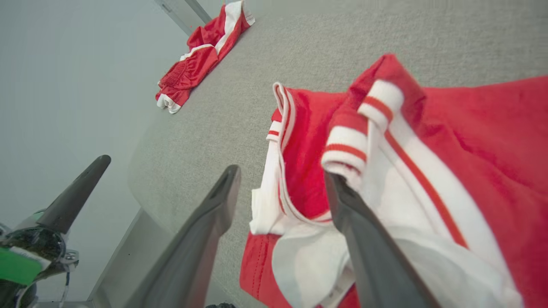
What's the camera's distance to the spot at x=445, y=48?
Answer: Approximately 15.0 cm
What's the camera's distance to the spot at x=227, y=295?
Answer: Approximately 18.5 cm
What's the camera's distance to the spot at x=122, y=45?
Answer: Approximately 80.0 cm
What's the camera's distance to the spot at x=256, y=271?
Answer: Approximately 15.9 cm
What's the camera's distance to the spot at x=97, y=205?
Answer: Approximately 84.8 cm
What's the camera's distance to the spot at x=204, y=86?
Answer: Approximately 37.8 cm
